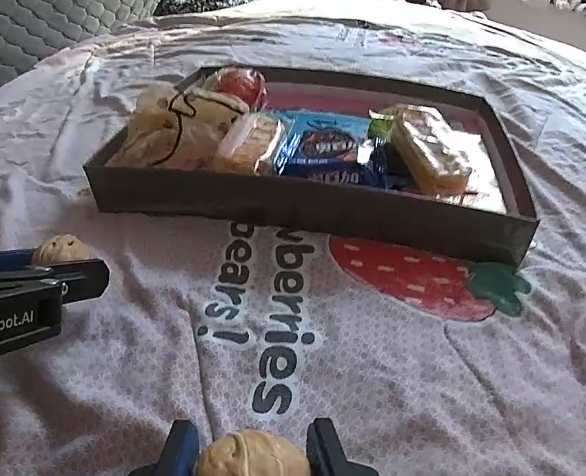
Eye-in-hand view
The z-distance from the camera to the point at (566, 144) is 39 centimetres.
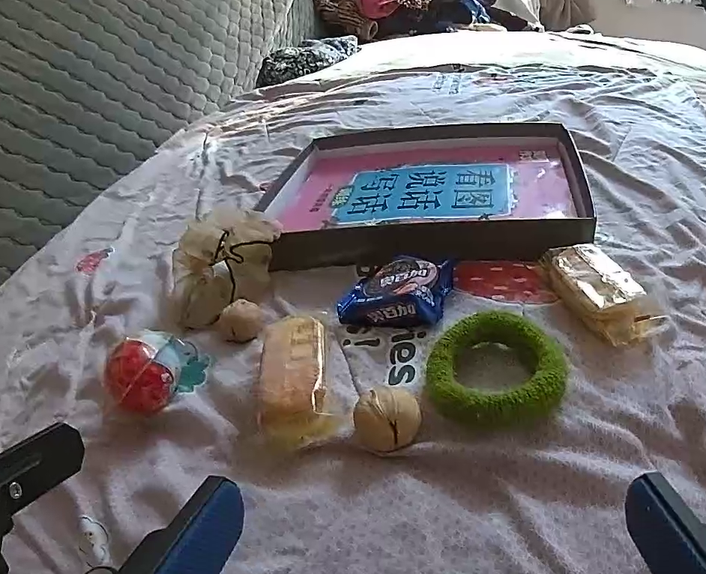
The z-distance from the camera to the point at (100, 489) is 23 centimetres.
